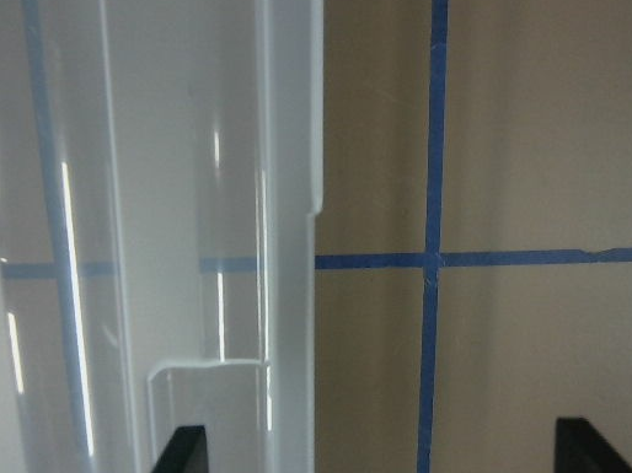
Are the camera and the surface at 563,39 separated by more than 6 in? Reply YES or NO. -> YES
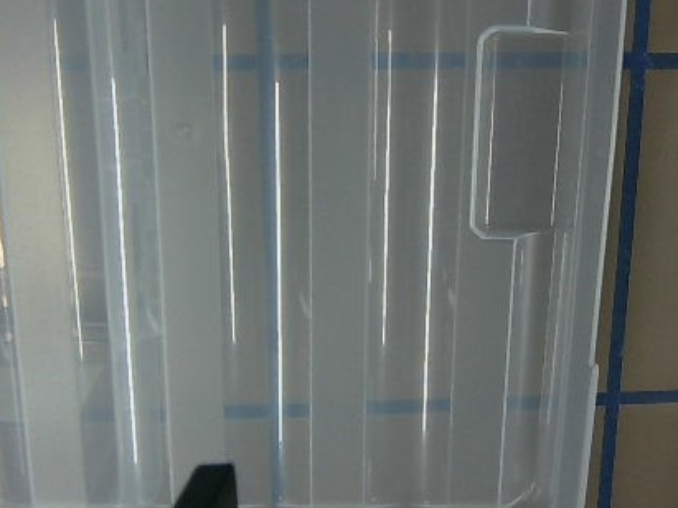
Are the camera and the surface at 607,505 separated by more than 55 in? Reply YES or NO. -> NO
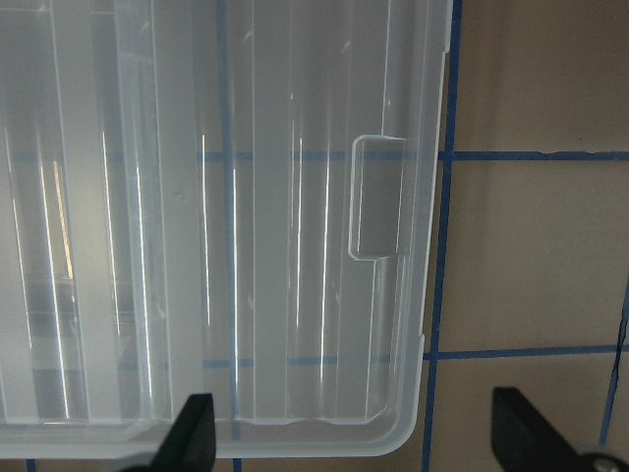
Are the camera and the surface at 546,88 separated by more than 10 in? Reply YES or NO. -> YES
